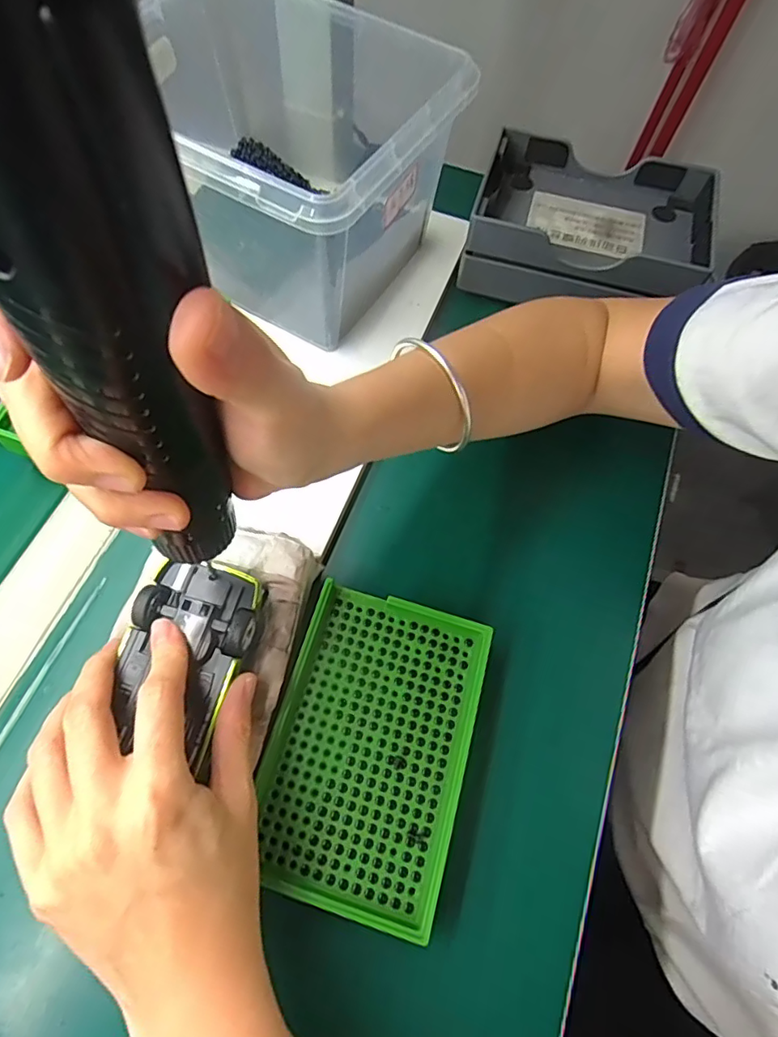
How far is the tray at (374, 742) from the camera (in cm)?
26.4
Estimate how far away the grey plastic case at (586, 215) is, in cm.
38.6
